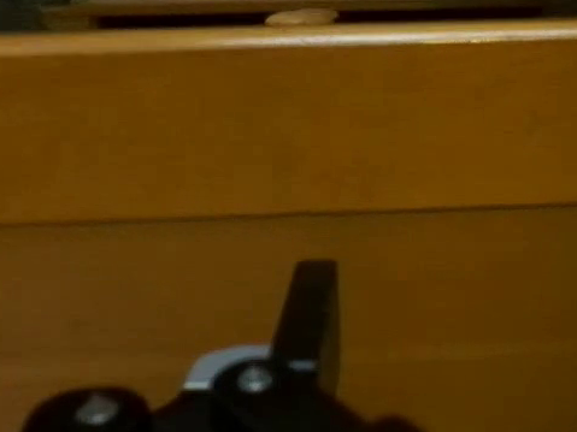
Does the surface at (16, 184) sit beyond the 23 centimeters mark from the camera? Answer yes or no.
yes

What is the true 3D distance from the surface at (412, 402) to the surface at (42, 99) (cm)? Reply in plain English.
The distance is about 23.1 centimeters.

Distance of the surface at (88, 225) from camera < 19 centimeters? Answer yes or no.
no

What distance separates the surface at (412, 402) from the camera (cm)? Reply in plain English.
I'd say 45.1 centimeters.

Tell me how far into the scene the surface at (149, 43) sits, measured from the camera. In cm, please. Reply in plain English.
The camera is 40.9 centimeters from the surface at (149, 43).

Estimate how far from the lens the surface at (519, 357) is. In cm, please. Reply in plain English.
Roughly 44.0 centimeters.

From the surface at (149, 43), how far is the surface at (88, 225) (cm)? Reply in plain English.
Best guess: 9.1 centimeters.

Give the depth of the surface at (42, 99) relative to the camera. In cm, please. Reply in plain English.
I'd say 41.7 centimeters.

